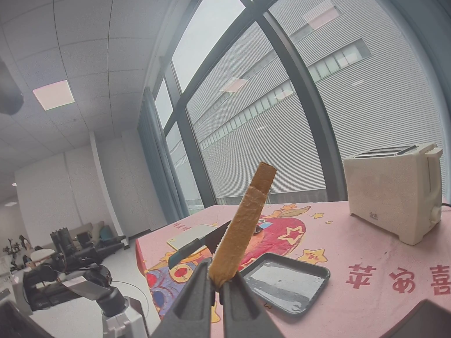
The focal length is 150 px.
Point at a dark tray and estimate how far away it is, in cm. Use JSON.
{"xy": [289, 284], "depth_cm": 21.6}
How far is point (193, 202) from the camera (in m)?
2.327
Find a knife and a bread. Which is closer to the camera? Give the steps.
Knife: at (209, 240), depth ≈ 41.7 cm
Bread: at (231, 250), depth ≈ 6.5 cm
Depths: 6.5 < 41.7
Closer: bread
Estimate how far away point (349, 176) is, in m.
0.302
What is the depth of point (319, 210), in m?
0.451
